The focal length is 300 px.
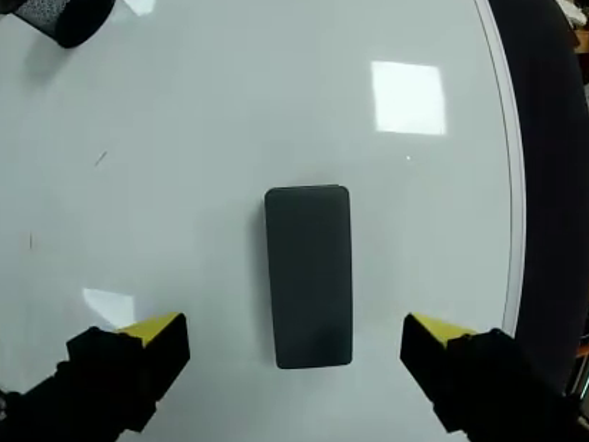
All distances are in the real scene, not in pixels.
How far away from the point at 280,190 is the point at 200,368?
15.8 cm

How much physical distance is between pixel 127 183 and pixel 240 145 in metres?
0.095

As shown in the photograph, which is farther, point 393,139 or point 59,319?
point 59,319

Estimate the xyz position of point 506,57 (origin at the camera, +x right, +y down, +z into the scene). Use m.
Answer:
(0.190, -0.142, 0.189)

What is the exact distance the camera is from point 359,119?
0.647 ft

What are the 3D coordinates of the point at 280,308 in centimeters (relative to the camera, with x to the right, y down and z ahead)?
(-0.8, 5.0, 16.9)

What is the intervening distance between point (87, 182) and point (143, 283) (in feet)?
0.323

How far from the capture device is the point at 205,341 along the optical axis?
0.692ft

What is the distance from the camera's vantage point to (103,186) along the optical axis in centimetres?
20.8

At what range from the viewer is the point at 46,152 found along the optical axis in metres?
0.209

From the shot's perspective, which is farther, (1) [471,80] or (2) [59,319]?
(2) [59,319]

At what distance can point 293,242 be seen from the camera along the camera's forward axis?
0.167 m

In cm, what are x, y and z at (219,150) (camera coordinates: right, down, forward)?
(-5.2, -4.9, 20.2)

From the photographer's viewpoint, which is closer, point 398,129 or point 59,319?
point 398,129

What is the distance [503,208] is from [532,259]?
2.29 inches

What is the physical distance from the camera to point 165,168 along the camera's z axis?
205mm

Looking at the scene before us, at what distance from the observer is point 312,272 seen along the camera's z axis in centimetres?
16.7

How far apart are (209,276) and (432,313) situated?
16.7cm

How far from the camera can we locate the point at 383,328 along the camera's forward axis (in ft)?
0.672

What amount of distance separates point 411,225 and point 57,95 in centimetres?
33.4

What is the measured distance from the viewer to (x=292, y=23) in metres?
0.195
